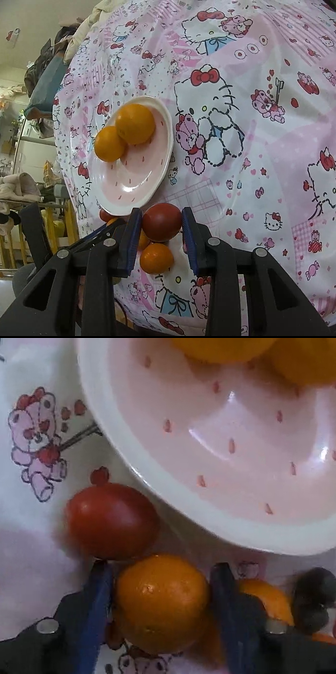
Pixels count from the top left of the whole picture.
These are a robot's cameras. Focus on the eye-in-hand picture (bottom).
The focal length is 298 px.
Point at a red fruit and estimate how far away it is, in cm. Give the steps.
Location: (111, 521)
Endpoints: (64, 513), (159, 530)
Apparent size = √((159 - 64)² + (530 - 513)²) = 97 px
Physical size ≈ 3.9 cm
Distance = focal length · physical size / apparent size = 298 · 3.9 / 97 = 12.0 cm
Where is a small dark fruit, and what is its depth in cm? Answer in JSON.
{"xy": [314, 595], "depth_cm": 13.7}
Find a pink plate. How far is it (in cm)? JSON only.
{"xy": [259, 536], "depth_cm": 11.9}
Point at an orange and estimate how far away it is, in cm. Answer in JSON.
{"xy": [163, 595], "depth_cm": 10.2}
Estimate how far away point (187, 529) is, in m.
0.138
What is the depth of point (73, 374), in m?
0.135
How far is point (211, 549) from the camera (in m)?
0.139
